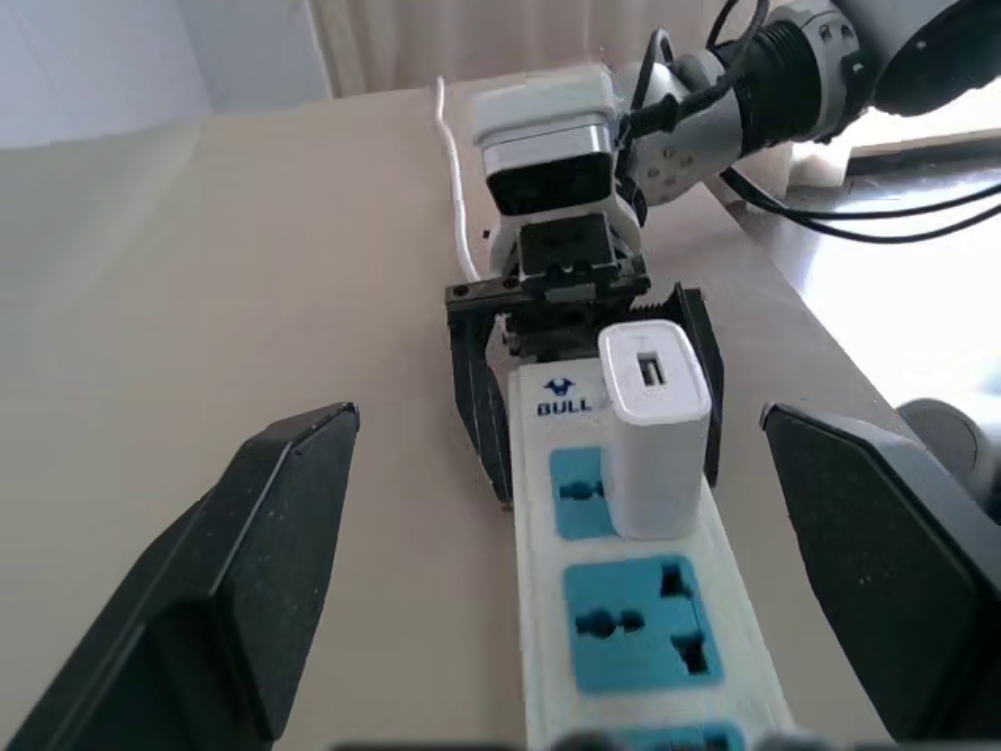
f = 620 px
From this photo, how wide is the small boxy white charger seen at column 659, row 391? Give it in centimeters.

Somewhere near 2.3 cm.

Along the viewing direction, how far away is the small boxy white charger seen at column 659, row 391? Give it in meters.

Around 0.147 m.

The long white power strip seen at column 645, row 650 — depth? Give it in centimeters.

I'd say 14.5 cm.

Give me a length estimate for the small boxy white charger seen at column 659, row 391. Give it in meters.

Around 0.058 m long.

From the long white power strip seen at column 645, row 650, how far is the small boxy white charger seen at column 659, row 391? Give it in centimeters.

approx 6.1 cm

